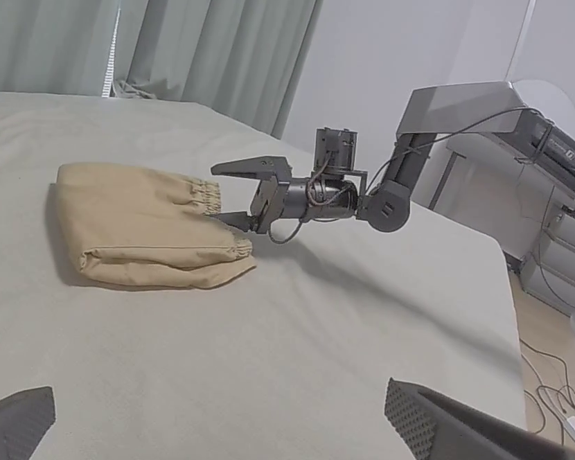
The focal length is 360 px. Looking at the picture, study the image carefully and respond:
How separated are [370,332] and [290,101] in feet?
6.913

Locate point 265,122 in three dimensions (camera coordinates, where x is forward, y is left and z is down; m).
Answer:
(2.179, 0.124, -0.669)

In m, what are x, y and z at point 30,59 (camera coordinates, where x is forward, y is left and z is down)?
(0.918, 0.833, -0.572)

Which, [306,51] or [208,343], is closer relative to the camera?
[208,343]

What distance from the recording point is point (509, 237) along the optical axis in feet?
8.237

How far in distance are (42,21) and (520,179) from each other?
2656 millimetres

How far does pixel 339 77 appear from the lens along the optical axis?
2.207 meters

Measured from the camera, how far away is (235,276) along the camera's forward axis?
436 millimetres

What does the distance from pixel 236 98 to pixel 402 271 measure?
1.528 m

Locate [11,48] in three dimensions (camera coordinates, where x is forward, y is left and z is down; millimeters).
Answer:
(839, 856, -585)

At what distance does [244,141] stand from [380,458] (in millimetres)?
1073

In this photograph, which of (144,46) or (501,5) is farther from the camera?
(501,5)

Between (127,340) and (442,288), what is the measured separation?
22.03 inches

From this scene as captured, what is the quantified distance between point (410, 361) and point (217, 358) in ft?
0.782

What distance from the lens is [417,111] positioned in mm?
433

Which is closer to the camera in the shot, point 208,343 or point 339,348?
point 208,343

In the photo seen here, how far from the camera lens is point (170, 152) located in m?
0.806

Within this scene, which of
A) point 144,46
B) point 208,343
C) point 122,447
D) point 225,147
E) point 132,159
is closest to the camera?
point 122,447

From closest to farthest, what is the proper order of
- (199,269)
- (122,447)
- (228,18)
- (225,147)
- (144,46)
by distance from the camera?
(122,447), (199,269), (225,147), (144,46), (228,18)

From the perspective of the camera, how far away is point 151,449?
21.5 centimetres

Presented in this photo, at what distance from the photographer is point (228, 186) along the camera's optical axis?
716mm

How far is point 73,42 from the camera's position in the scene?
1014 millimetres

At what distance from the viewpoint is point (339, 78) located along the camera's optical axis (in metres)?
2.209
